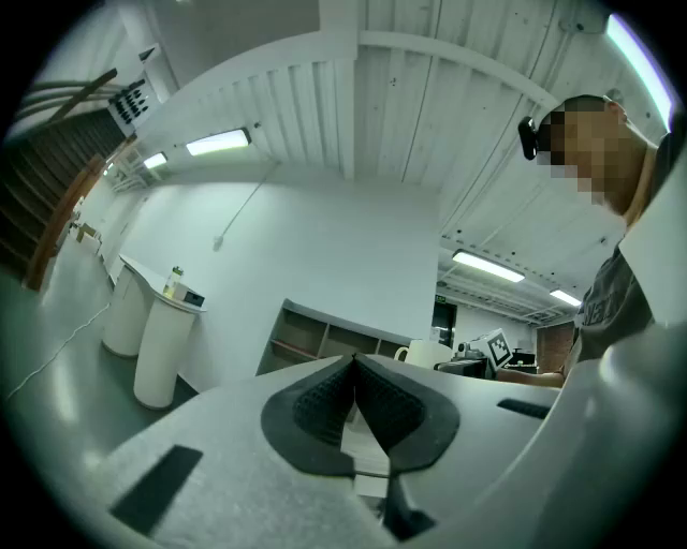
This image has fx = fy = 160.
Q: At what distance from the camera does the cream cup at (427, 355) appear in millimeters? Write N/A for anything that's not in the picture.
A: 255 mm
